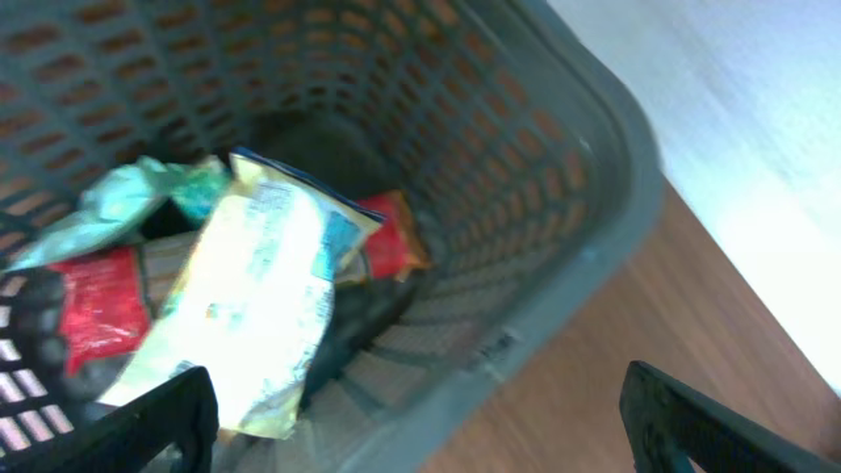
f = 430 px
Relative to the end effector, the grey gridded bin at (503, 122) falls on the right.
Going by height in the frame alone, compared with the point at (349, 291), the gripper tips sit lower.
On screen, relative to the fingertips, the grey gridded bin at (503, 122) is higher.
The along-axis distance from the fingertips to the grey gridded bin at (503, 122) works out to 24 cm.
